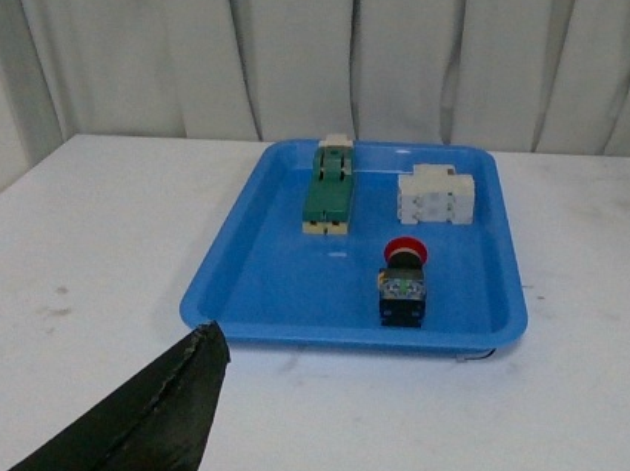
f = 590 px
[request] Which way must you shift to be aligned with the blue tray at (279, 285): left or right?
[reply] left
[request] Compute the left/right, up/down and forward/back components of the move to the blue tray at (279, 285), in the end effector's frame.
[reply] 11.6 cm left, 24.9 cm down and 33.6 cm forward
